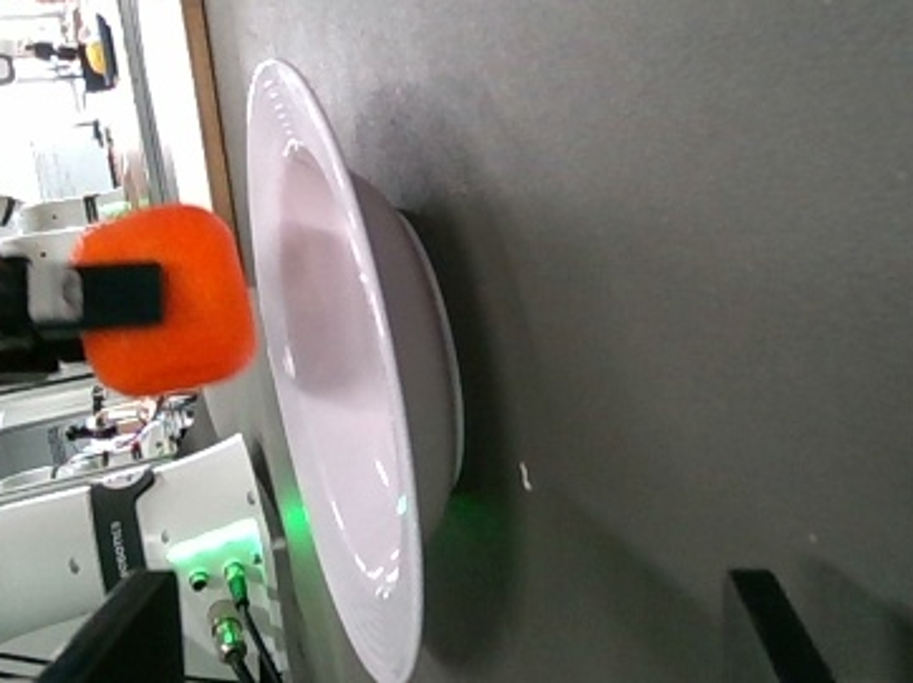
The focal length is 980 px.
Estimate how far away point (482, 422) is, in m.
0.288
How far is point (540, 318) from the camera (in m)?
0.240
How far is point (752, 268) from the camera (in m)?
0.158
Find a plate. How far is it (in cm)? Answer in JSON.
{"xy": [399, 399], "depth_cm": 24.1}
